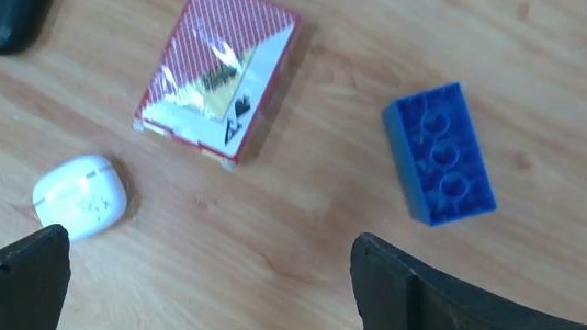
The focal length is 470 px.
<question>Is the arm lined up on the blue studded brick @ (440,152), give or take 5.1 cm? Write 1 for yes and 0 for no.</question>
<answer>0</answer>
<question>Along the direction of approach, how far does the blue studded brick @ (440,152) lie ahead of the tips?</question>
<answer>Close to 74 mm.</answer>
